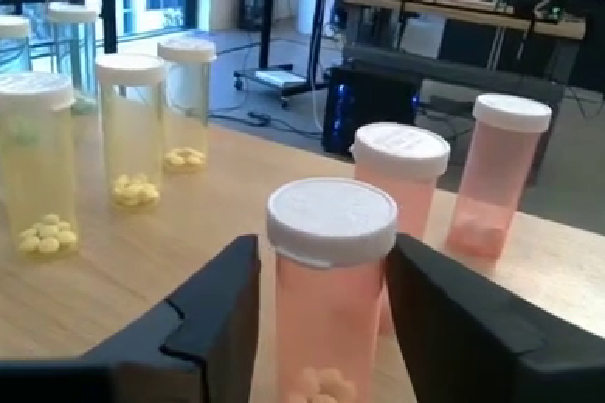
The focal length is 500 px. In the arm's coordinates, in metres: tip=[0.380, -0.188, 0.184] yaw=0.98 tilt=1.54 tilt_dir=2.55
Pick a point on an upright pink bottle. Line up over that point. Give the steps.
Upright pink bottle: pixel (331, 307)
Going straight down, the gripper lands at: (331, 252)
Offset right in the picture ≈ 0.000 m
Offset up in the picture ≈ -0.013 m
Picture right, in the arm's axes = (cos(yaw), sin(yaw)) = (cos(0.98), sin(0.98)) = (0.557, 0.830)
Picture up, in the arm's axes = (-sin(yaw), cos(yaw)) = (-0.830, 0.557)
Move = offset right × picture right + offset up × picture up = 0.000 × (0.557, 0.830) + (-0.013) × (-0.830, 0.557) = (0.011, -0.007) m
Goal = tip + move = (0.380, -0.188) + (0.011, -0.007) = (0.391, -0.195) m
Distance to move = √(0.011² + (-0.007)²) = 0.013 m
Lined up before the move (within 0.02 m)? 0.013 < 0.02, so yes
